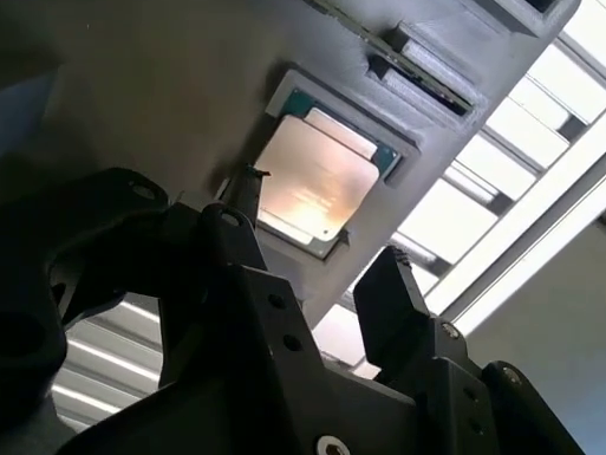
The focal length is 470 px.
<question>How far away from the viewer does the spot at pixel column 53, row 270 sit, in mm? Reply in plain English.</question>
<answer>The estimated depth of the spot at pixel column 53, row 270 from the camera is 76 millimeters.</answer>
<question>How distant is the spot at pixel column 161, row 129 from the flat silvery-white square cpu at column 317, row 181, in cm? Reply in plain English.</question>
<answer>A straight line from the flat silvery-white square cpu at column 317, row 181 to the spot at pixel column 161, row 129 would be 6.3 centimeters long.</answer>
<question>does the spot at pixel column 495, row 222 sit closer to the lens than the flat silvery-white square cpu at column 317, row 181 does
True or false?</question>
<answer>False</answer>
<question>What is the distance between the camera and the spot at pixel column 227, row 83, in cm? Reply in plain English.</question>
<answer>The camera sees the spot at pixel column 227, row 83 at a depth of 17.2 centimeters.</answer>
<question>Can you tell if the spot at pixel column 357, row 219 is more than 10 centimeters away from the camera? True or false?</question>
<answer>True</answer>
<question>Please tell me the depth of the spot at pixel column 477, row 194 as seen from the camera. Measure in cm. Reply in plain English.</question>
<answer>In this image, the depth of the spot at pixel column 477, row 194 is roughly 20.3 centimeters.</answer>
